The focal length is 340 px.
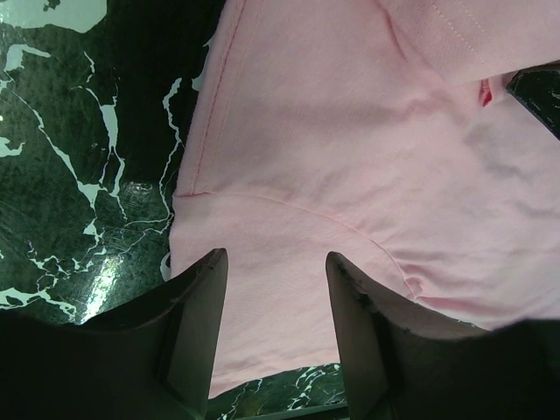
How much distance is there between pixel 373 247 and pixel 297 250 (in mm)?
60

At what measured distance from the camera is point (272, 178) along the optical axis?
17.0 cm

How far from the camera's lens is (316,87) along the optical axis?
15.0 cm

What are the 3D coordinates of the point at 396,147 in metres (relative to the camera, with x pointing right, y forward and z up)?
(0.064, 0.189, 0.037)

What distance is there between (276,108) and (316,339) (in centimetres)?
20.3

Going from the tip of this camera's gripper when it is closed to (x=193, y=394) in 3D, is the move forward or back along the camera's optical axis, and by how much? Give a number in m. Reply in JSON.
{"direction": "back", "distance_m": 0.054}

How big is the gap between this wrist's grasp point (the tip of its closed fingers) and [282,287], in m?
0.08

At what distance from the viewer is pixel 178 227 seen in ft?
0.54

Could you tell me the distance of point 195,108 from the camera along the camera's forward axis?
0.14m

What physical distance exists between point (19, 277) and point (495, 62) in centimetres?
22.9

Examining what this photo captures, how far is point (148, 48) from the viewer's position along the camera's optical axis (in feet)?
0.39

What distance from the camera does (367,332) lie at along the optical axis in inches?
3.24

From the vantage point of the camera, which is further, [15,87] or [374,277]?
[374,277]

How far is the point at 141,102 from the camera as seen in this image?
0.13 meters

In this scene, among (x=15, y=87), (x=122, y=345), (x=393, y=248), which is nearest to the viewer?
(x=122, y=345)

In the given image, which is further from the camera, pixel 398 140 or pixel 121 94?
pixel 398 140

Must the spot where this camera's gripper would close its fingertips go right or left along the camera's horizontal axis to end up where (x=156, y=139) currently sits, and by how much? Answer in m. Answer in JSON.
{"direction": "left", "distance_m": 0.049}

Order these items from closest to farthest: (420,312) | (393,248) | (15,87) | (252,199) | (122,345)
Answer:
(122,345), (420,312), (15,87), (252,199), (393,248)

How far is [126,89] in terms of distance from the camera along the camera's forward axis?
0.12 m

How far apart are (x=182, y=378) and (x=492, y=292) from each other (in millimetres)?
390

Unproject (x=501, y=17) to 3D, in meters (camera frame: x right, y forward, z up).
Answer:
(0.085, 0.130, 0.075)

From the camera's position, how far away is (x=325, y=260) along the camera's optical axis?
0.22 metres

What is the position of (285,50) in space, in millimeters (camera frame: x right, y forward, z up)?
(2, 135, 65)

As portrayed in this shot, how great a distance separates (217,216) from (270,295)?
79 mm

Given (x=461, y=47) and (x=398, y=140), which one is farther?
(x=398, y=140)

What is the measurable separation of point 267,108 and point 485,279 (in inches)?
12.30

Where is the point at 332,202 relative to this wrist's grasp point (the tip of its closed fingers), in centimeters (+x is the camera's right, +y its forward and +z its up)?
(3.1, 4.6, 2.5)
